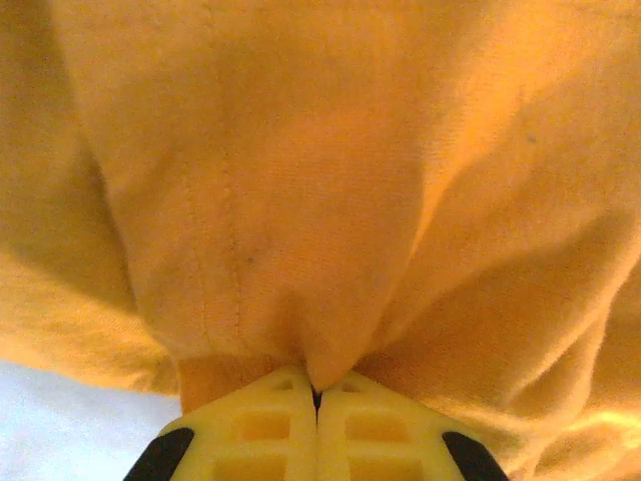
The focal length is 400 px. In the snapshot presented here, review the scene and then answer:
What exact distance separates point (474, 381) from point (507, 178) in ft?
0.143

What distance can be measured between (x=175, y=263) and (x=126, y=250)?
1.2cm

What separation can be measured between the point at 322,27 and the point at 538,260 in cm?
6.3

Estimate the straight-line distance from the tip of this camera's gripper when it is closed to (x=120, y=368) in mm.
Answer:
48

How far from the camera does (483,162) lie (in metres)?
0.077

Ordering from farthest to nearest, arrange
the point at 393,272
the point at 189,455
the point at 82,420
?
the point at 82,420
the point at 393,272
the point at 189,455

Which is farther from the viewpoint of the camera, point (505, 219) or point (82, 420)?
point (82, 420)

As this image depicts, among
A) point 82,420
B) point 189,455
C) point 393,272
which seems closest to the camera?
point 189,455

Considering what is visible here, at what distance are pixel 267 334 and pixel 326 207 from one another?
0.030 m

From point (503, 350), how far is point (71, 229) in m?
0.095

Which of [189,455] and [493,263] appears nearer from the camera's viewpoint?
[189,455]

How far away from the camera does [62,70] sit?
0.070 metres

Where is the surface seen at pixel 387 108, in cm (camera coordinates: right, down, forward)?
(1.3, -2.4, 7.1)

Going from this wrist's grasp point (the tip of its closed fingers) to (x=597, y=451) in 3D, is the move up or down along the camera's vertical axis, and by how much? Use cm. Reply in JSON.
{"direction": "down", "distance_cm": 2.2}

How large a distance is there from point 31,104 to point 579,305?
11.5cm

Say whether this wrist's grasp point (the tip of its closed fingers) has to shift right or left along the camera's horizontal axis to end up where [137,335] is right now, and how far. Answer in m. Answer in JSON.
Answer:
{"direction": "left", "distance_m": 0.042}

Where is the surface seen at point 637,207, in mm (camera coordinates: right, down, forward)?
(63, -7, 76)

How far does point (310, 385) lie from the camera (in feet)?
0.265

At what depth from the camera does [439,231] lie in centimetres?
8.1

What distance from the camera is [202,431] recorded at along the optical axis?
0.064 m

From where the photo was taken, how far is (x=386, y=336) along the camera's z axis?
87 millimetres

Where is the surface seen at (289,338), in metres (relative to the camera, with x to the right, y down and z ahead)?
(-0.005, 0.020, 0.085)

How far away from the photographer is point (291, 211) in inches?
2.94

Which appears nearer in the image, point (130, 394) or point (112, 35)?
point (112, 35)

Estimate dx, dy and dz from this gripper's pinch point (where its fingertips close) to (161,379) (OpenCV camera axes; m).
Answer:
(-0.038, -0.001, 0.002)

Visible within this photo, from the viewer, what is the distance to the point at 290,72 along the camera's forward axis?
0.068 m

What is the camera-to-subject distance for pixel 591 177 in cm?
7.7
